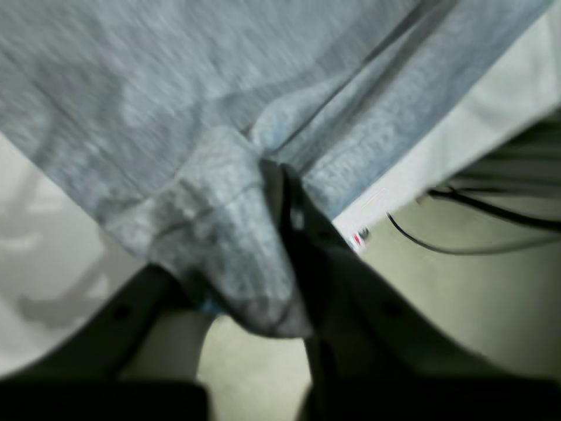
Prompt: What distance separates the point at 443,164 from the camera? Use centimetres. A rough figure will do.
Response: 29

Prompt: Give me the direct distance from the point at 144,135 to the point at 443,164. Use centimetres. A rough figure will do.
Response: 25

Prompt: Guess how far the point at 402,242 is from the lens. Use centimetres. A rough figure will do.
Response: 123

